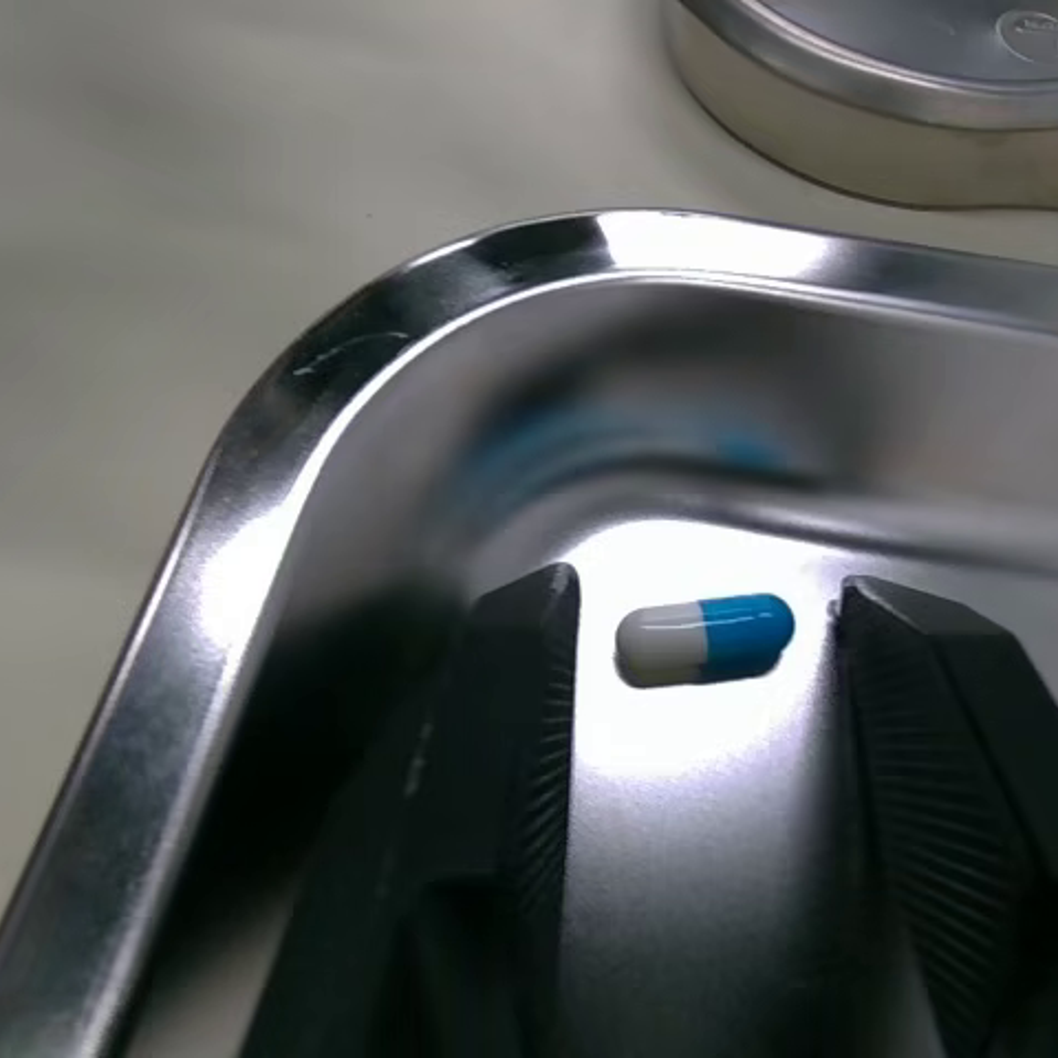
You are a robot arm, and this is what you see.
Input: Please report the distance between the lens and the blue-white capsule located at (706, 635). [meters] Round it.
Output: approx. 0.10 meters
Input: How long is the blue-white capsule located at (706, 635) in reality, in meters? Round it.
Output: approx. 0.02 meters
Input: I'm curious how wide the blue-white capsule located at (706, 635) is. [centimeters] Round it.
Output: approx. 1 centimeter
